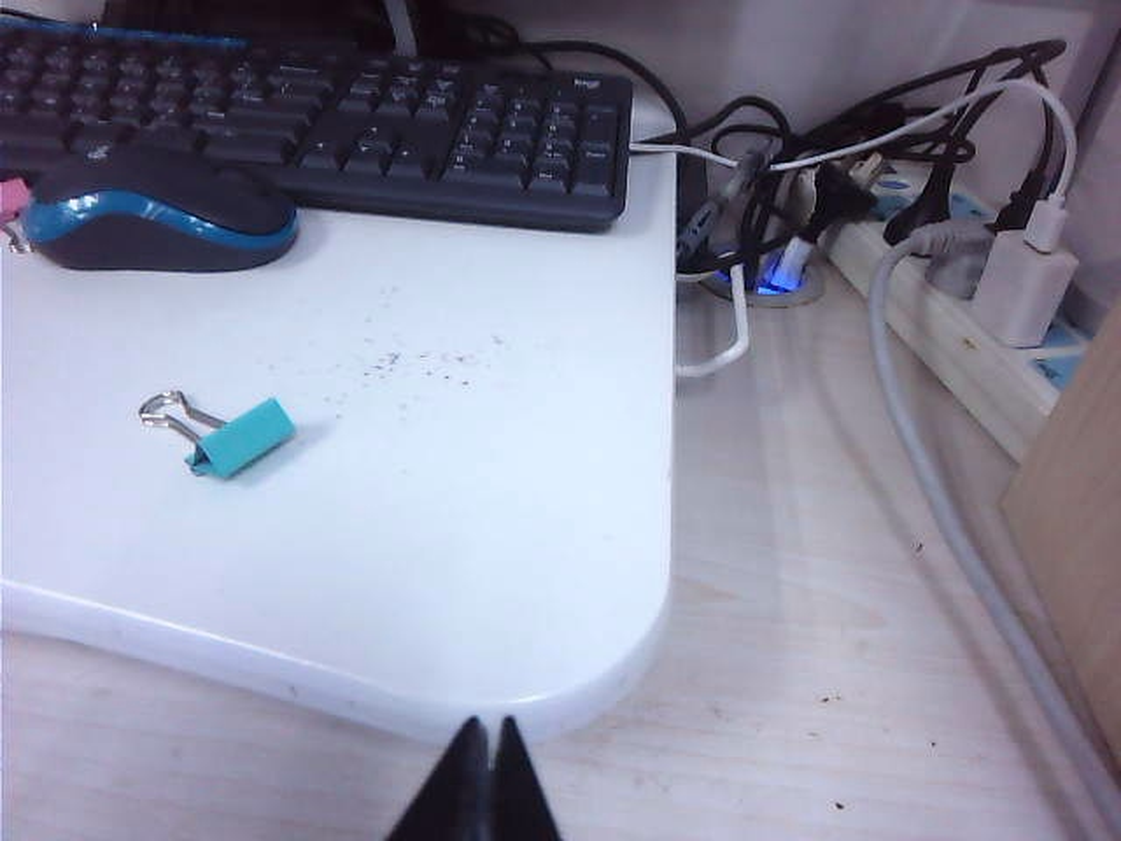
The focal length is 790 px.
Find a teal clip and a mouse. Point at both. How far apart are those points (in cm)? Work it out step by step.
Teal clip: pixel (239, 442), depth ~ 22.3 cm
Mouse: pixel (118, 205), depth ~ 29.2 cm
Gap in the image plane ~ 11.1 cm
Depth gap = 29.2 - 22.3 = 6.9 cm
Total distance = sqrt(gap in the image plane**2 + depth gap**2) = sqrt(11.1**2 + 6.9**2) = 13.1 cm
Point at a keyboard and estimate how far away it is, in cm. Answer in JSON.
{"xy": [352, 130], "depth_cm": 37.8}
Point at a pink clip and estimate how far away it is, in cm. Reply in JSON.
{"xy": [13, 191], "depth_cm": 34.0}
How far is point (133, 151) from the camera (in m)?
0.307
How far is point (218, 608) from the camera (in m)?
0.192
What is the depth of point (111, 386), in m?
0.255
